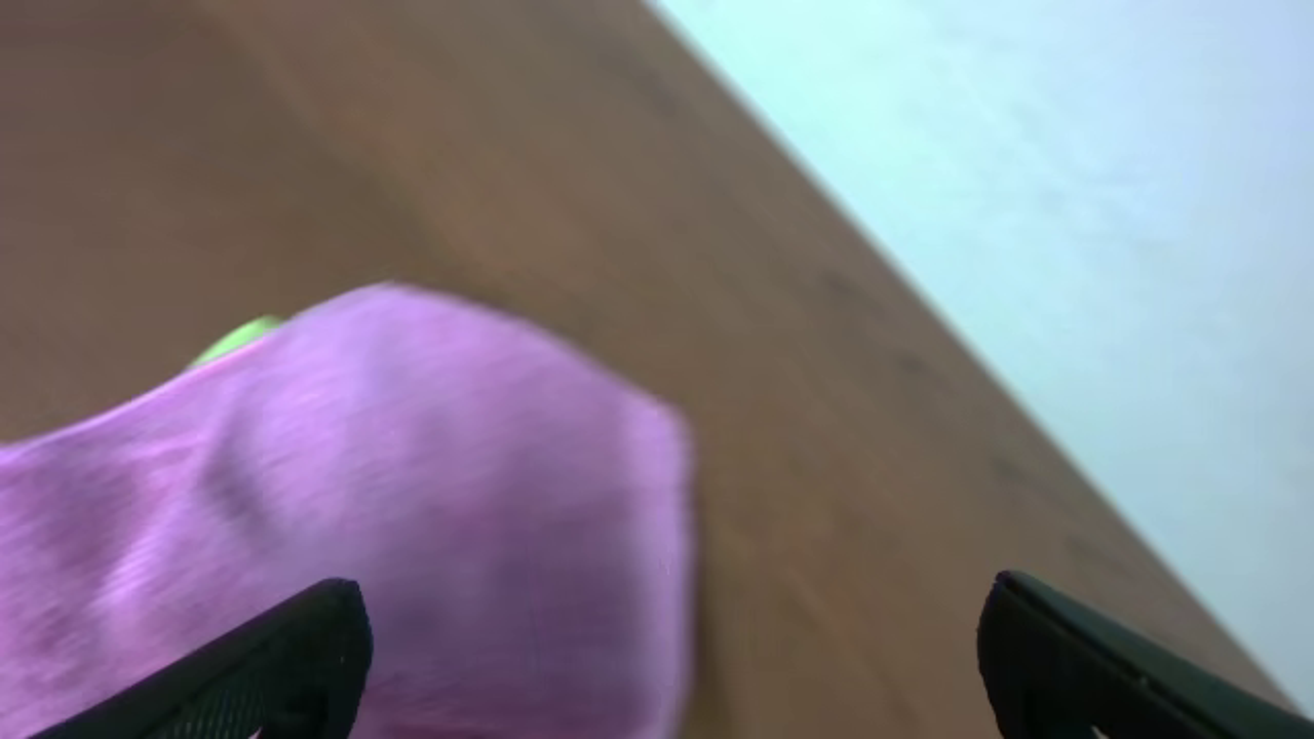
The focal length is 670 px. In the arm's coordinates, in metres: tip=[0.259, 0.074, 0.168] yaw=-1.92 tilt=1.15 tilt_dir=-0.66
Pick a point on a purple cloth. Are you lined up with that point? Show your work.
Purple cloth: pixel (407, 452)
Going straight down, the gripper lands at: (407, 702)
Offset right in the image ≈ -0.019 m
Offset up in the image ≈ 0.059 m
Image right, in the arm's axes = (cos(yaw), sin(yaw)) = (cos(-1.92), sin(-1.92)) = (-0.342, -0.940)
Image up, in the arm's axes = (-sin(yaw), cos(yaw)) = (0.940, -0.342)
Move = offset right × image right + offset up × image up = -0.019 × (-0.342, -0.940) + 0.059 × (0.940, -0.342) = (0.062, -0.002) m
Target = tip + move = (0.259, 0.074) + (0.062, -0.002) = (0.321, 0.072) m
Length of the move = √(0.062² + (-0.002)²) = 0.062 m
Lined up (within 0.02 m)? 0.062 ≥ 0.02, so no
